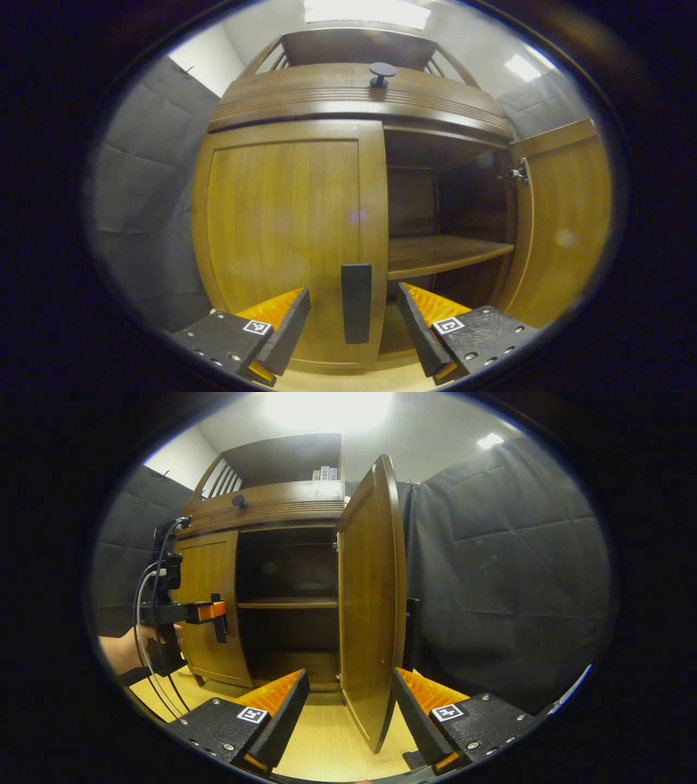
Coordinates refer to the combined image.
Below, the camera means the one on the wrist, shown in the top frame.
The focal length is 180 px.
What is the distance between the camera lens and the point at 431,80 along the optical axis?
0.202 metres

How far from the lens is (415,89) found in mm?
195

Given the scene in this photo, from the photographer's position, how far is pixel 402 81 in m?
0.196

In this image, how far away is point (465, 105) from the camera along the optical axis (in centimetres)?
19.8

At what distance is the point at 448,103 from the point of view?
0.195 meters
